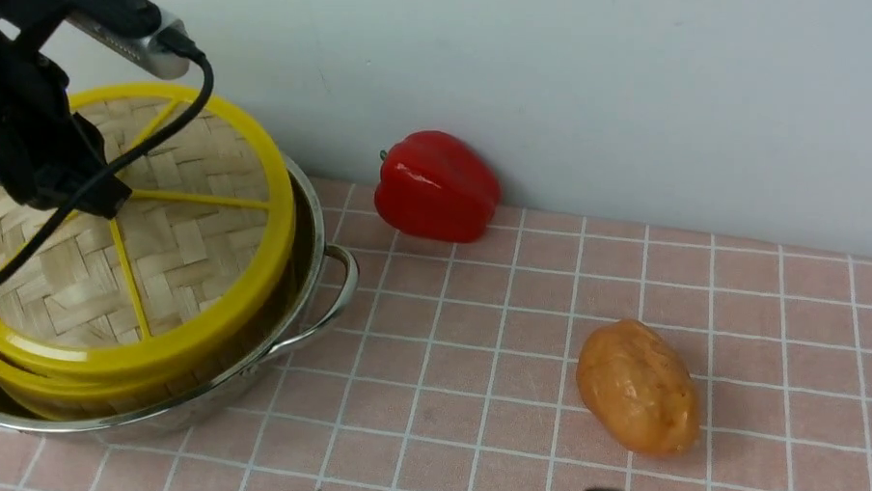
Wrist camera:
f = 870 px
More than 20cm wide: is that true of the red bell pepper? no
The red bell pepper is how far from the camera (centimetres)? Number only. 63.9
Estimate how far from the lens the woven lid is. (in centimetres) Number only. 55.1
